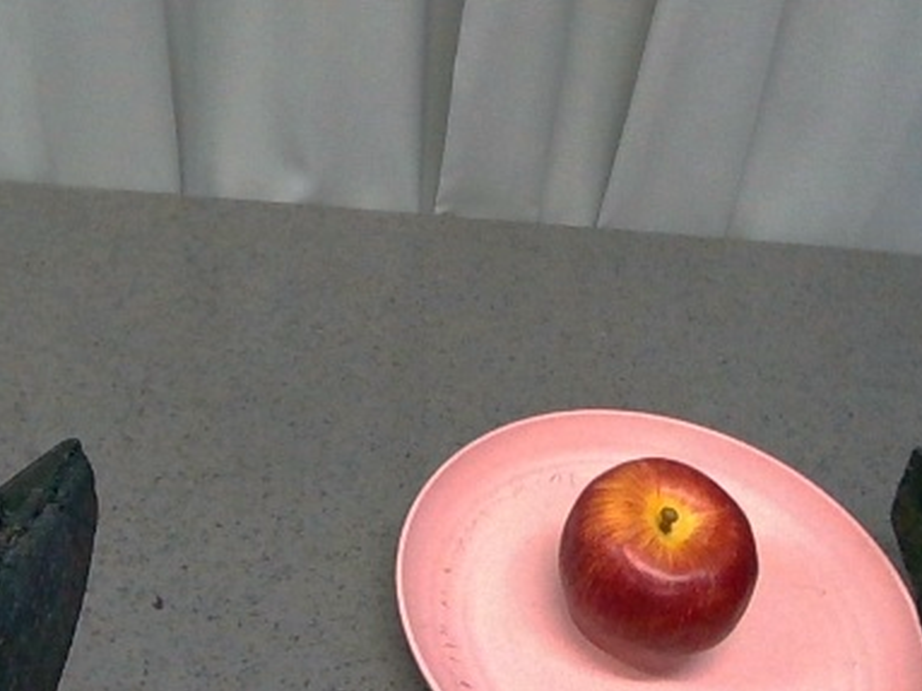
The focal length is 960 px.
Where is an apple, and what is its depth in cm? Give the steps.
Position in the image: (658, 552)
Edges: (611, 654), (701, 473)
Apparent size = √((701 − 611)² + (654 − 473)²) = 202 px
Physical size ≈ 8.3 cm
Distance = focal length × physical size / apparent size = 960 × 8.3 / 202 = 39.4 cm
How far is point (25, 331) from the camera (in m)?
0.60
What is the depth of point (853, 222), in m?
0.73
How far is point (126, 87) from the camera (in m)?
0.72
